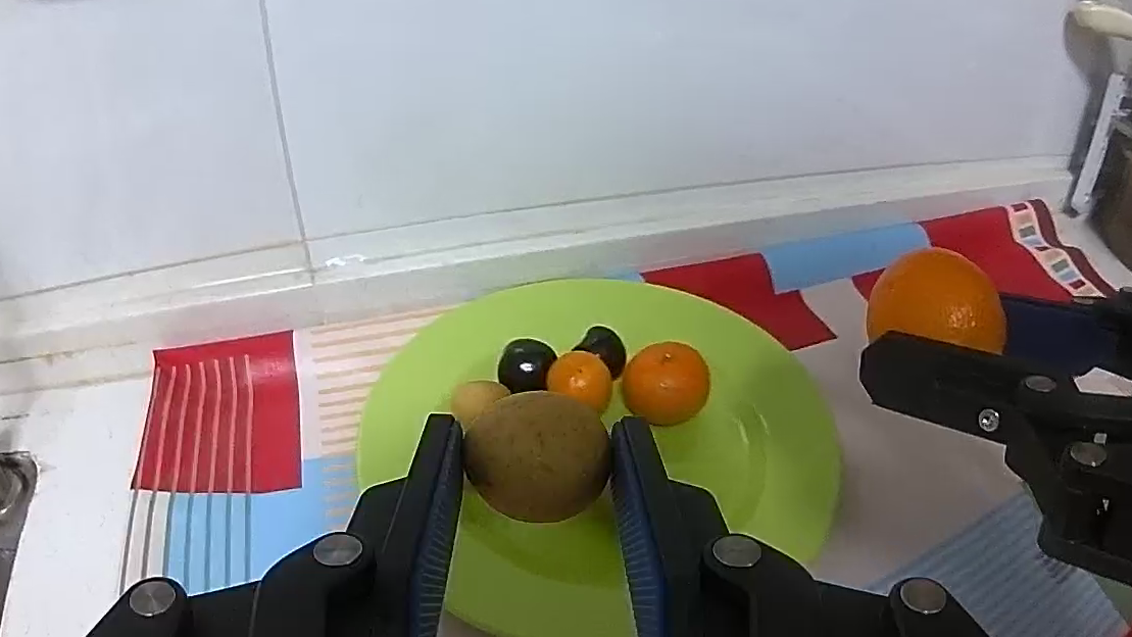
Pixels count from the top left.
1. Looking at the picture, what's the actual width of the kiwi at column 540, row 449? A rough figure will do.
1 inch
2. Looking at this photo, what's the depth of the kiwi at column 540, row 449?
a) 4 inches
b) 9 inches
a
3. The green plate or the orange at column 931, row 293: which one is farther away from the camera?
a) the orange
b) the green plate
b
